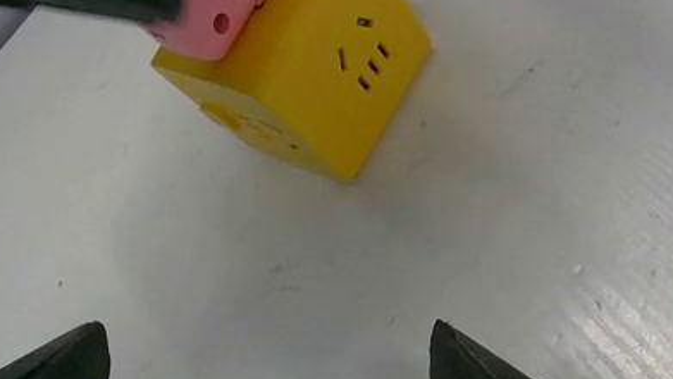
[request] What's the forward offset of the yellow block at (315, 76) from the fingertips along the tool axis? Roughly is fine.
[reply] about 9 centimetres
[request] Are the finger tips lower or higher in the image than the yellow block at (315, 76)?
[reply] lower
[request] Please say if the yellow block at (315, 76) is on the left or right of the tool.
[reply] right
